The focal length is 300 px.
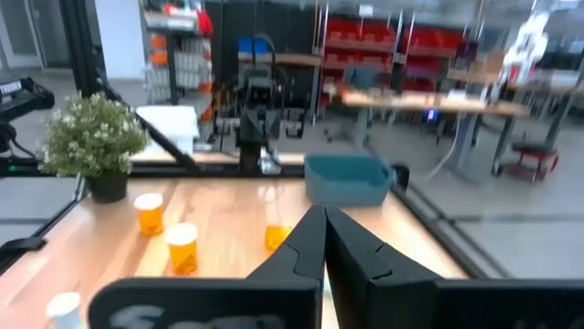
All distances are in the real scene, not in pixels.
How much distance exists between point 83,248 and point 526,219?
2907mm

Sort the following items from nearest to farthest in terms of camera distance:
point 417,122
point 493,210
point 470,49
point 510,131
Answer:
point 493,210
point 510,131
point 470,49
point 417,122

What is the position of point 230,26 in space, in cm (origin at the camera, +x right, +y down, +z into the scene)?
(-78.0, -172.2, 363.1)

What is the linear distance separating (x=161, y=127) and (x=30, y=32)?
365.8 cm

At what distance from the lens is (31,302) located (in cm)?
38.6

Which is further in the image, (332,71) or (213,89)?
(332,71)

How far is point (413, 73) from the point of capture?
144.05 inches

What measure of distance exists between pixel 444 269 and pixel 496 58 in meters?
3.601

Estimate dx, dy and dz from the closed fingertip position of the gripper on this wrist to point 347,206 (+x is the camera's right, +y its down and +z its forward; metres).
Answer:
(0.111, 0.075, 0.562)

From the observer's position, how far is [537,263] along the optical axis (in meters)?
1.849

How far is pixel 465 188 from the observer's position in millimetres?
2790

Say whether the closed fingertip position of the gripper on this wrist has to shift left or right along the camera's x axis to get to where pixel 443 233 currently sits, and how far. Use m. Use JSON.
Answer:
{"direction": "right", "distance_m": 0.282}

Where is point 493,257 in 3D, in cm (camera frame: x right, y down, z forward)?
(128.7, 59.0, 188.6)

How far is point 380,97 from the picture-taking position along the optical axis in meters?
2.748

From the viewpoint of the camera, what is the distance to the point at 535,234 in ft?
7.050

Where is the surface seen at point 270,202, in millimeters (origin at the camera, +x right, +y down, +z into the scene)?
(-52, 83, 672)

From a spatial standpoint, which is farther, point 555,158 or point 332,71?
point 332,71

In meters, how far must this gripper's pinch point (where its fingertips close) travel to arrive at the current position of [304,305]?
0.074

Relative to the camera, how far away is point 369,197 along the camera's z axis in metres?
0.667

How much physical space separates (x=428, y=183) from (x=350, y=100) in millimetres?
1167

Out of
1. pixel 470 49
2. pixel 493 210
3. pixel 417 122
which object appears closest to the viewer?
pixel 493 210

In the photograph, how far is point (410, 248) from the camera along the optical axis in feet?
1.804

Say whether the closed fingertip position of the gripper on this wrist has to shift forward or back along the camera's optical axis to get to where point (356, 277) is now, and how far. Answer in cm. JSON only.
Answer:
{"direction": "back", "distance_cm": 4.3}

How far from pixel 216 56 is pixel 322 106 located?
4.921 ft

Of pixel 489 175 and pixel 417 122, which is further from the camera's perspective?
pixel 417 122

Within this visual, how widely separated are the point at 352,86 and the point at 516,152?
1.925 m

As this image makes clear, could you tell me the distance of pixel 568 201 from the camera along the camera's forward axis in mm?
2678
